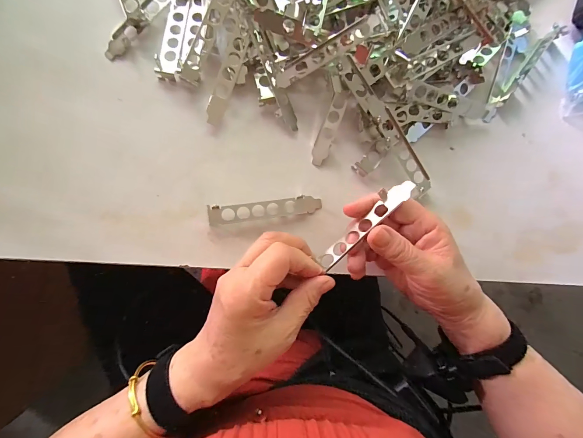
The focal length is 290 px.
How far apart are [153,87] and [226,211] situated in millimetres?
153

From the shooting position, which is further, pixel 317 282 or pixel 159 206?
pixel 159 206

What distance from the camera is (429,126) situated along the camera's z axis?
330 mm

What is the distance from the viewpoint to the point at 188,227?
293mm

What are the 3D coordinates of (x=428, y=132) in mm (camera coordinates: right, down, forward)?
(160, -101, 333)

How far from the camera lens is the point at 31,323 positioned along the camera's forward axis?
57.9 cm

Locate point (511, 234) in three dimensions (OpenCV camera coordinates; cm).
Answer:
(26.3, 1.9, 34.2)

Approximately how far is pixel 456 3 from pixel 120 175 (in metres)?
0.399

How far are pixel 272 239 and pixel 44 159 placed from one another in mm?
246

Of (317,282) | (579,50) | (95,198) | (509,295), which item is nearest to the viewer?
(317,282)

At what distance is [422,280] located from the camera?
24.2 cm

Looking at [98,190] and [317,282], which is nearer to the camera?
[317,282]

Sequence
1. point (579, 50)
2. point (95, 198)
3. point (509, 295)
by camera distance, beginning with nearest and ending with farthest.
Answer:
point (95, 198)
point (579, 50)
point (509, 295)

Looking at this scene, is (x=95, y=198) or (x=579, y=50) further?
(x=579, y=50)

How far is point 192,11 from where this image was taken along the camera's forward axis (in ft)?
0.990

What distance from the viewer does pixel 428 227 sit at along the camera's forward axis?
0.259m

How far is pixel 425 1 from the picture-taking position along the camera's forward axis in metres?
0.304

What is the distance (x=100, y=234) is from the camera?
28.2 cm

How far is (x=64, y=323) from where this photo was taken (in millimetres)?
647

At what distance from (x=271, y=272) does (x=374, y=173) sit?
6.91 inches

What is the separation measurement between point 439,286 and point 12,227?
40.0cm

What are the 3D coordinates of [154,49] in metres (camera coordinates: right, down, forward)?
(-0.142, -0.175, 0.296)

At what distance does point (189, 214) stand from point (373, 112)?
0.217 meters
